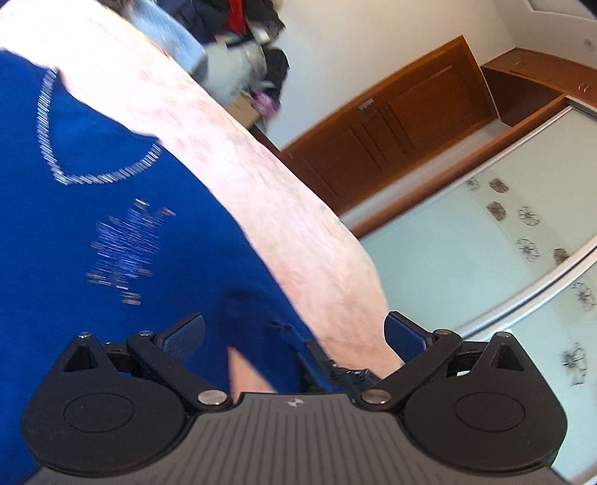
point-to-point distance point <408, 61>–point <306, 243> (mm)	2164
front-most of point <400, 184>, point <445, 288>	point <445, 288>
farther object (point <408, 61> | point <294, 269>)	point <408, 61>
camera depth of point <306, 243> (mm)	523
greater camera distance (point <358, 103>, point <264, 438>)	point <358, 103>
